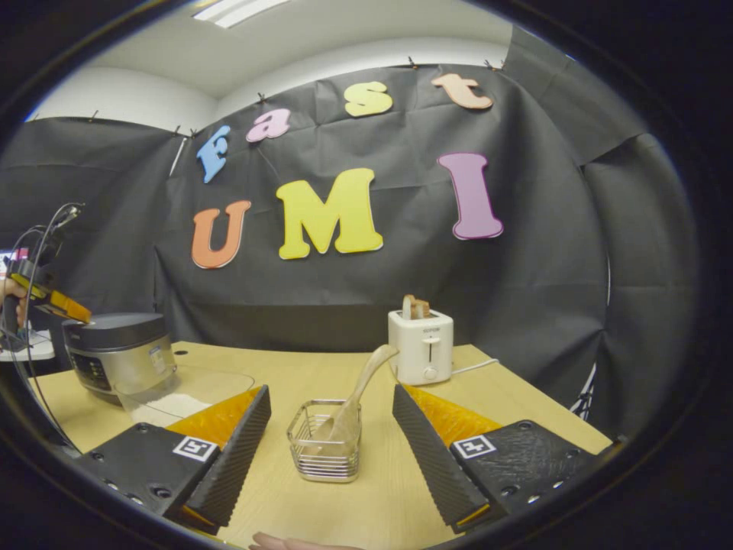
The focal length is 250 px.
> the point at x=153, y=195 further than 2000 millimeters from cam
No
> what depth is the point at x=349, y=287 at
(Unit: mm)
763
> which is deeper the point at x=394, y=469 or the point at x=227, y=263
point at x=227, y=263
> Compute the depth of the point at x=357, y=229 in camera coordinates. (Unit: mm)
764
> Which one is more in the foreground, the point at x=471, y=301 or the point at x=197, y=249?
point at x=471, y=301
> Distance from the point at x=357, y=229 to the point at x=349, y=287, in mm?
204
